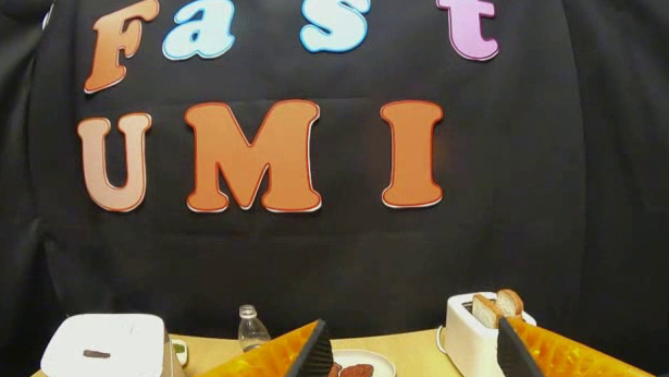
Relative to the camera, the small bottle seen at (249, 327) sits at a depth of 0.58 m.
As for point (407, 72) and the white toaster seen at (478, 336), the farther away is point (407, 72).
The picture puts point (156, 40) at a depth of 0.85 m.
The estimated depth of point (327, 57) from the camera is 0.86 m.
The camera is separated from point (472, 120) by 0.87 m.
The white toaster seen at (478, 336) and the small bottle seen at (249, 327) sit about 0.40 m from each other.
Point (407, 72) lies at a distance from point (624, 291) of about 0.90 m.
